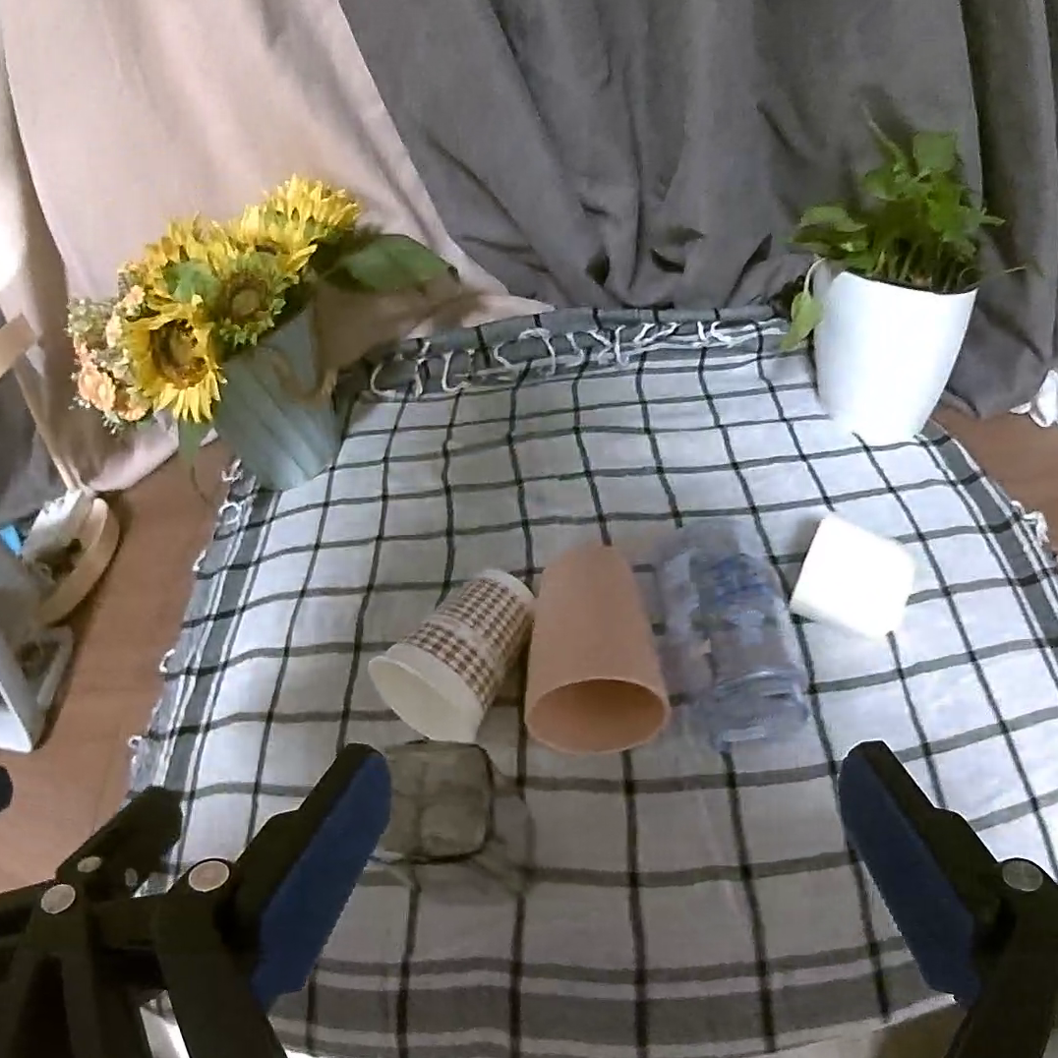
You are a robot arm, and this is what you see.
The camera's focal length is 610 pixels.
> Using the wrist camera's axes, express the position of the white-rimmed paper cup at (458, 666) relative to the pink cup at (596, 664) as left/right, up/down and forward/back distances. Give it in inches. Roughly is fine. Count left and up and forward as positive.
(+3, +0, +1)
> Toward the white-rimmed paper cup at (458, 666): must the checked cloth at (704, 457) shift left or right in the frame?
left
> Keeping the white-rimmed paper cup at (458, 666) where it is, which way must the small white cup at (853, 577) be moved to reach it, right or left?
left
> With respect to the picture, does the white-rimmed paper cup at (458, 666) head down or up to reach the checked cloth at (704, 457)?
up
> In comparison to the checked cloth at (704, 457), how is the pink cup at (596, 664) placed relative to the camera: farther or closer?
closer
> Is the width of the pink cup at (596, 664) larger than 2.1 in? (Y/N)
Y.
